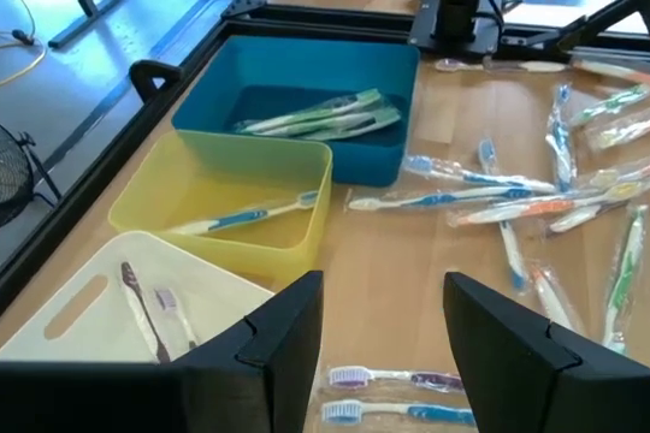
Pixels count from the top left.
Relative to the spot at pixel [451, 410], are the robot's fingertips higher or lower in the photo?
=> Higher
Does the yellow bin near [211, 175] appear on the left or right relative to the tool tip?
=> Left
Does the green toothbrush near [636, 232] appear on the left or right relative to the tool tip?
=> Right
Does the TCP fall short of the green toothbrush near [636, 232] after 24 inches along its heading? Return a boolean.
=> False
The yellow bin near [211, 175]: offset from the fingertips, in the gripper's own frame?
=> Left by 6.5 inches; down by 1.9 inches; forward by 13.3 inches
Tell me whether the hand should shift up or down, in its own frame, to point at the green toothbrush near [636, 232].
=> Down
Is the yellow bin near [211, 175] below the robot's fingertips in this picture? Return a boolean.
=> False
